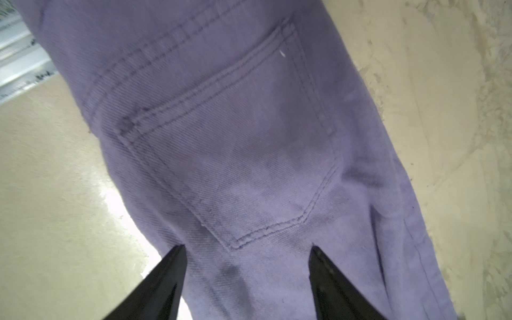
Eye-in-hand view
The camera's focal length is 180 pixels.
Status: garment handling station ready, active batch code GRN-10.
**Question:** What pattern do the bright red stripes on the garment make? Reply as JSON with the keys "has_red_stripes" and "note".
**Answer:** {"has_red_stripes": false, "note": "The garment has no red stripes; it is a plain muted purple."}

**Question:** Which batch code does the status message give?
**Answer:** GRN-10

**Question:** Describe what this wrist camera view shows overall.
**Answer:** A piece of clothing with a stitched patch pocket lies on a pale, shiny surface. Two dark gripper fingers reach in from the bottom edge. Part of a metallic, ridged object shows at the upper left.

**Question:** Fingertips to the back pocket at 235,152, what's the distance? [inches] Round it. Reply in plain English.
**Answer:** That's about 2in.

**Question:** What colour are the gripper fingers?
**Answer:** Black or dark grey

